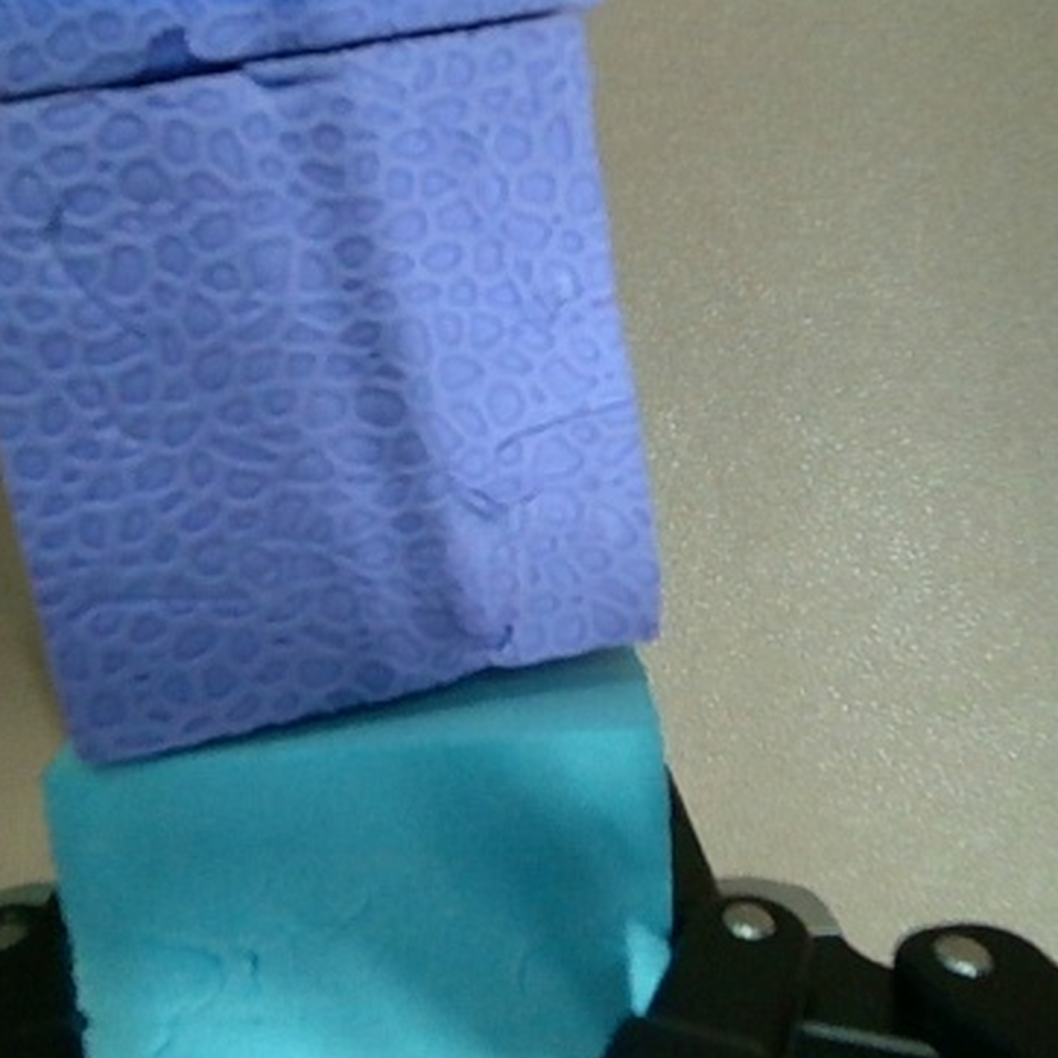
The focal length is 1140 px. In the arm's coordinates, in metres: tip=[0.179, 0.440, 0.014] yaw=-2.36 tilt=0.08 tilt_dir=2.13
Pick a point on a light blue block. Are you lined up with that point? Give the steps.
Light blue block: pixel (358, 887)
Where the gripper would land: (405, 805)
Gap right in the picture ≈ -0.001 m
Gap up in the picture ≈ 0.018 m (measured in the arm's xy plane; from this camera angle, the point appears below the landing spot)
Picture right, in the arm's axes = (cos(yaw), sin(yaw)) = (cos(-2.36), sin(-2.36)) = (-0.710, -0.704)
Picture up, in the arm's axes = (-sin(yaw), cos(yaw)) = (0.704, -0.710)
Move = gap right × picture right + gap up × picture up = -0.001 × (-0.710, -0.704) + 0.018 × (0.704, -0.710) = (0.013, -0.012) m
Target = tip + move = (0.179, 0.440) + (0.013, -0.012) = (0.192, 0.428) m
Distance to move = √(0.013² + (-0.012)²) = 0.018 m
Lined up (within 0.02 m)? 0.018 < 0.02, so yes
